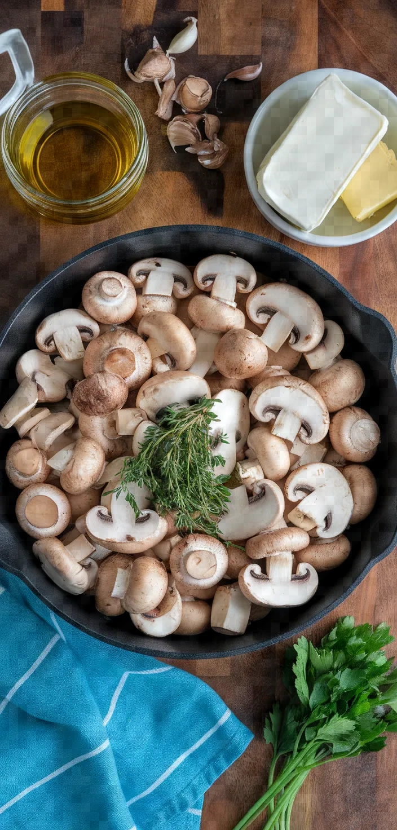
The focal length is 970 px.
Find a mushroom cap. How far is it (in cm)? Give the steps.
Position in the image: (292, 404)
Edge pixels: (255, 387), (328, 425)
Size in pixels = sqrt((328 - 255)^2 + (425 - 387)^2) = 82 px
True size ≈ 5.7 cm
Depth = focal length * true size / size in pixels = 970 * 5.7 / 82 = 67.4 cm
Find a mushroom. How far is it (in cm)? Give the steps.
Position in the image: (229, 427)
Edge pixels: (224, 475), (233, 389)
Size in pixels = sqrt((233 - 224)^2 + (475 - 389)^2) = 86 px
True size ≈ 6.0 cm
Depth = focal length * true size / size in pixels = 970 * 6.0 / 86 = 67.7 cm
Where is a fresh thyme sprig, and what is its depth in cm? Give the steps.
Position in the image: (181, 469)
Edge pixels: (173, 406), (189, 532)
Size in pixels = sqrt((189 - 173)^2 + (532 - 406)^2) = 127 px
True size ≈ 8.4 cm
Depth = focal length * true size / size in pixels = 970 * 8.4 / 127 = 64.2 cm
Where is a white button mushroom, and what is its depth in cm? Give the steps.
Position in the image: (286, 316)
Edge pixels: (251, 292), (320, 339)
Size in pixels = sqrt((320 - 251)^2 + (339 - 292)^2) = 83 px
True size ≈ 5.9 cm
Depth = focal length * true size / size in pixels = 970 * 5.9 / 83 = 69.0 cm
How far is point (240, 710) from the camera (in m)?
0.72
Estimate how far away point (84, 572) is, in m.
0.66
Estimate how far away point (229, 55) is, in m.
0.73
